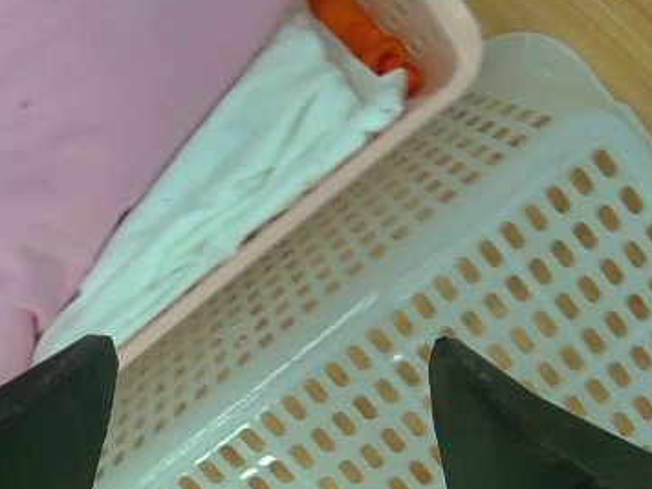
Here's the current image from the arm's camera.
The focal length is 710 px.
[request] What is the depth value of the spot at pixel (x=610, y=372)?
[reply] Around 24.7cm
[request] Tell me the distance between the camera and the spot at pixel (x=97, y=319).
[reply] Around 26.7cm
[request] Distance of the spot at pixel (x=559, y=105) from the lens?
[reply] Around 25.3cm
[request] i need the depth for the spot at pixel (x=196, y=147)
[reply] Around 27.3cm
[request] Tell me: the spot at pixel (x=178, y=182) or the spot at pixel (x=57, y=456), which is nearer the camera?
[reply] The spot at pixel (x=57, y=456)
